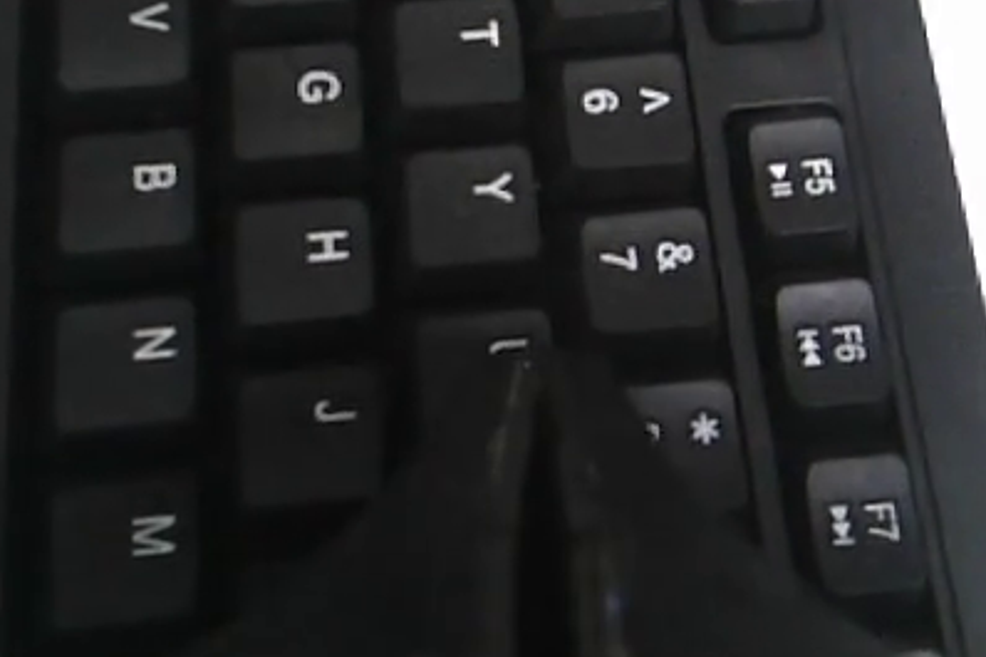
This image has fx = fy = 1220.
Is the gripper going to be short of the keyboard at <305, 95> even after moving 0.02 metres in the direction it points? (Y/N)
Y.
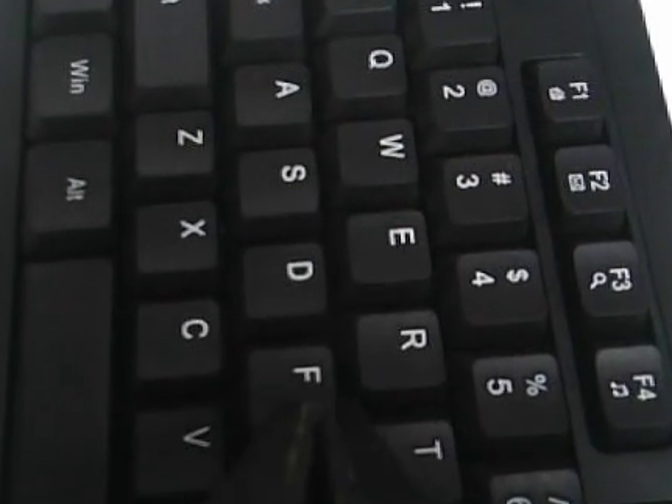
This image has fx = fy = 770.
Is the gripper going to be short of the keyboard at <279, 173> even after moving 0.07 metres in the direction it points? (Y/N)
N.
